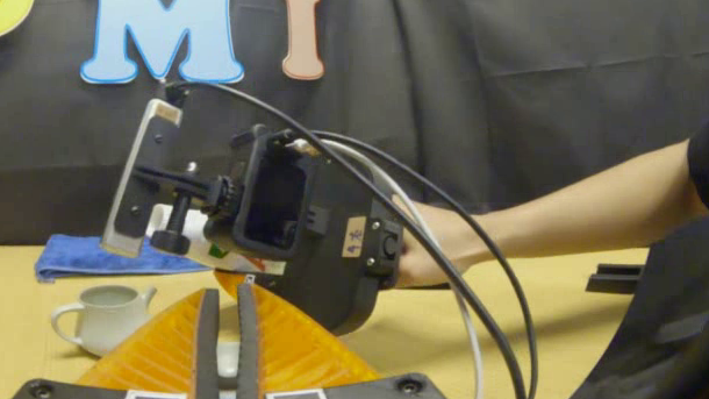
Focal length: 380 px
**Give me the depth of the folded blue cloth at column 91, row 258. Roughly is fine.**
47 cm

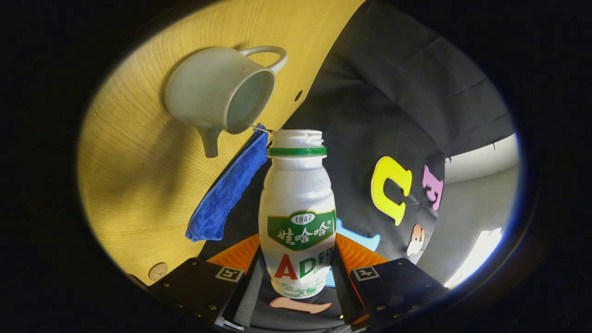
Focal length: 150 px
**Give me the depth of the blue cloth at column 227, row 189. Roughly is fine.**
31 cm

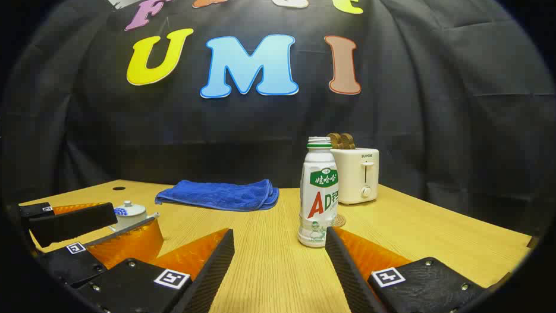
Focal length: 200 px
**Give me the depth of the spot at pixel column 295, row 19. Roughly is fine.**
63 cm

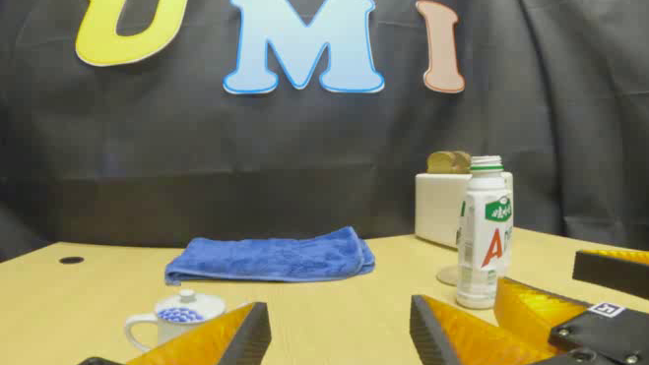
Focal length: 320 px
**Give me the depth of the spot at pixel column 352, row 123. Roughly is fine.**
71 cm

